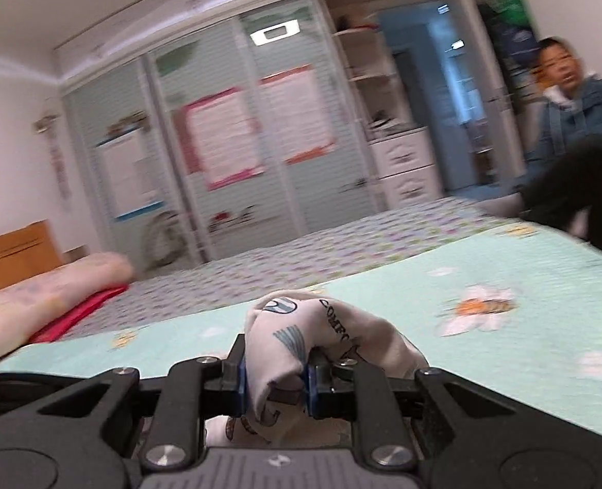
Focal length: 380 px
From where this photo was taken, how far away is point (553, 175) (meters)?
Looks like 1.1 metres.
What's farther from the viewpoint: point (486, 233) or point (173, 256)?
Point (173, 256) lies farther out.
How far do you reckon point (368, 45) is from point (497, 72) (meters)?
Straight line: 1.0 metres.
